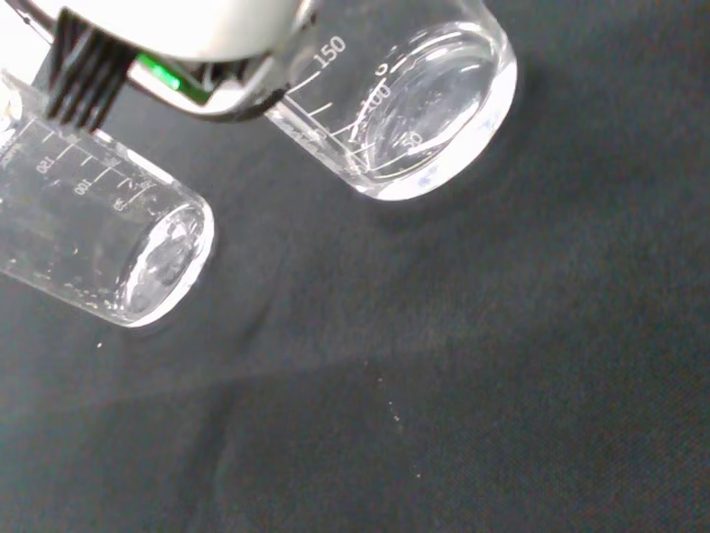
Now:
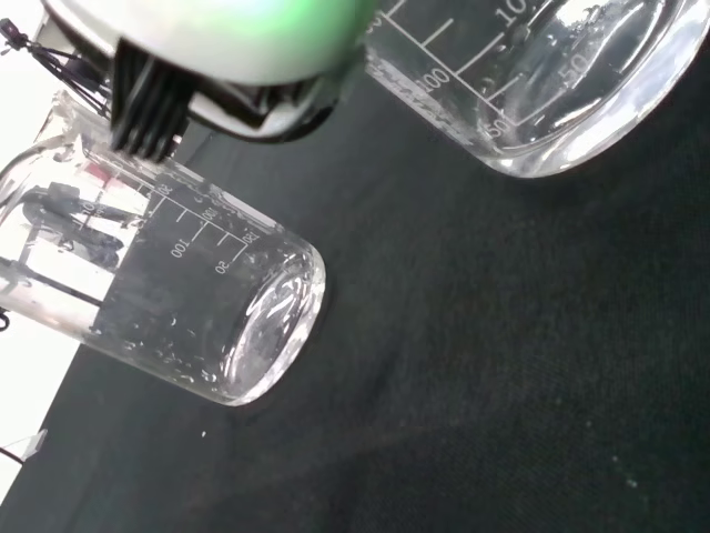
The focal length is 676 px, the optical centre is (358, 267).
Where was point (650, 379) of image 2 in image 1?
[418, 357]
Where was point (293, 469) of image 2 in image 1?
[180, 383]
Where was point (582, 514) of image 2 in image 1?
[369, 434]
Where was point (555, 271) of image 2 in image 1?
[380, 272]
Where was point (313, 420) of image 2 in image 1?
[198, 348]
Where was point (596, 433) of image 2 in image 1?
[384, 386]
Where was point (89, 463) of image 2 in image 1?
out of view
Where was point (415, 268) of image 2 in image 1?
[287, 242]
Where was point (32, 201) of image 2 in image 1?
out of view
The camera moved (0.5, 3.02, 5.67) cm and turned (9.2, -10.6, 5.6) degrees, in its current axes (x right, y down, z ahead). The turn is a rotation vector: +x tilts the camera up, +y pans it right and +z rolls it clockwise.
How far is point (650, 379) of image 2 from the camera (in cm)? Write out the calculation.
Same point in image 1: (418, 357)
Lens distortion: small
With the camera's turn undone = (418, 357) rotated by (-9.2, 10.6, -5.6) degrees = (567, 463)
Shift in y = 463 - 379 = 84 px
Pixels from centre = 463 - 267 = 196 px
Depth = (focal length * move down - pixels from centre * move ahead) / shift = (676 * 3.02 - 196 * 5.67) / 84 = (2041.52 - 1111.32) / 84 = 930.2 / 84 = 11.1 cm
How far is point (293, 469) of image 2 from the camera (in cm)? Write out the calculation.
Same point in image 1: (180, 383)
Lens distortion: small
With the camera's turn undone = (180, 383) rotated by (-9.2, 10.6, -5.6) degrees = (322, 505)
Shift in y = 505 - 469 = 36 px
Pixels from centre = 505 - 267 = 238 px
Depth = (focal length * move down - pixels from centre * move ahead) / shift = (676 * 3.02 - 238 * 5.67) / 36 = (2041.52 - 1349.46) / 36 = 692.06 / 36 = 19.2 cm
